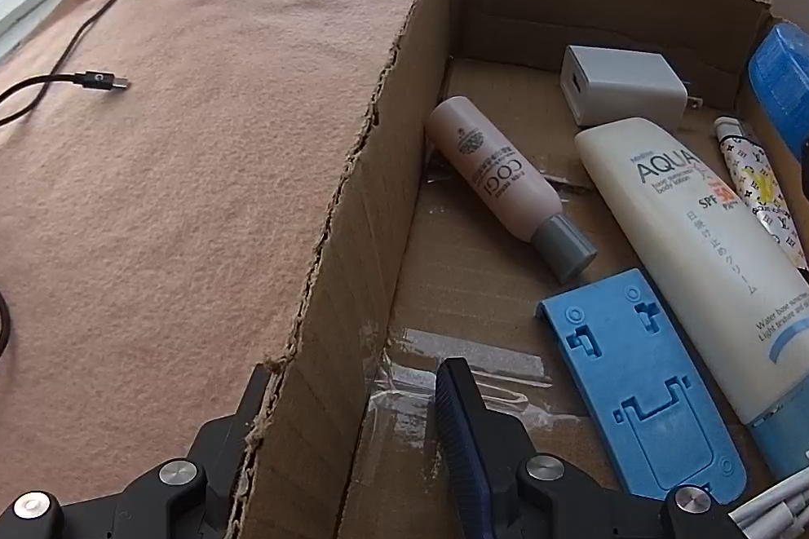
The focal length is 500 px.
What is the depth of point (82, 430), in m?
0.127
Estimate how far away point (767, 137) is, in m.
0.168
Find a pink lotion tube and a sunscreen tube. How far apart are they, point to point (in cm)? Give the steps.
Pink lotion tube: pixel (513, 188), depth ≈ 14.8 cm
Sunscreen tube: pixel (762, 332), depth ≈ 10.1 cm
Difference in the image plane ≈ 7.3 cm
Depth difference = 14.8 - 10.1 = 4.7 cm
Distance = √(difference in the image plane² + depth difference²) = √(7.3² + 4.7²) = 8.7 cm
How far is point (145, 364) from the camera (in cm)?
14.1
